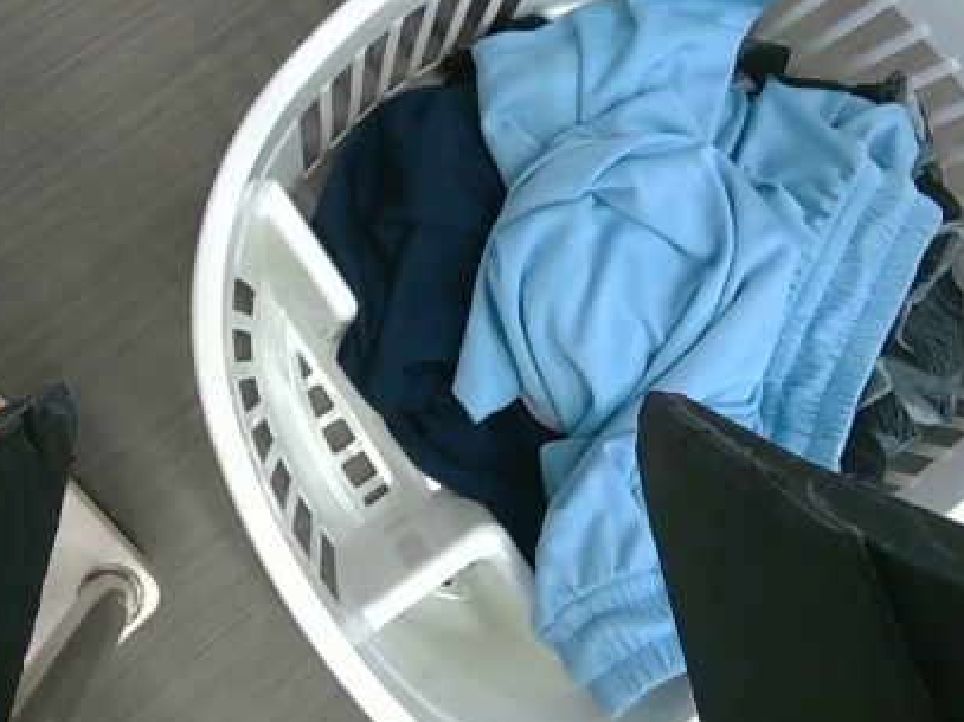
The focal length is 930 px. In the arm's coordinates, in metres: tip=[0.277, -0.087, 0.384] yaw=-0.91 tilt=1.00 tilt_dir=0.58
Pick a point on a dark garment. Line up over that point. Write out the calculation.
Dark garment: at (413, 197)
Going straight down, the gripper lands at: (291, 397)
Error right in the picture ≈ 0.055 m
Error up in the picture ≈ 0.097 m
Picture right, in the arm's axes = (cos(yaw), sin(yaw)) = (cos(-0.91), sin(-0.91)) = (0.614, -0.790)
Picture up, in the arm's axes = (-sin(yaw), cos(yaw)) = (0.790, 0.614)
Move = error right × picture right + error up × picture up = 0.055 × (0.614, -0.790) + 0.097 × (0.790, 0.614) = (0.110, 0.016) m
Target = tip + move = (0.277, -0.087) + (0.110, 0.016) = (0.387, -0.071) m
Distance to move = √(0.110² + 0.016²) = 0.111 m
Already lined up (within 0.02 m)? 0.111 ≥ 0.02, so no
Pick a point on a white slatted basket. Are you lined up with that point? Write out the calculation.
White slatted basket: at (396, 576)
Going straight down, the gripper lands at: (291, 397)
Error right in the picture ≈ 0.046 m
Error up in the picture ≈ -0.080 m
Picture right, in the arm's axes = (cos(yaw), sin(yaw)) = (cos(-0.91), sin(-0.91)) = (0.614, -0.790)
Picture up, in the arm's axes = (-sin(yaw), cos(yaw)) = (0.790, 0.614)
Move = error right × picture right + error up × picture up = 0.046 × (0.614, -0.790) + (-0.080) × (0.790, 0.614) = (-0.035, -0.085) m
Target = tip + move = (0.277, -0.087) + (-0.035, -0.085) = (0.242, -0.172) m
Distance to move = √((-0.035)² + (-0.085)²) = 0.092 m
Lined up (within 0.02 m)? 0.092 ≥ 0.02, so no
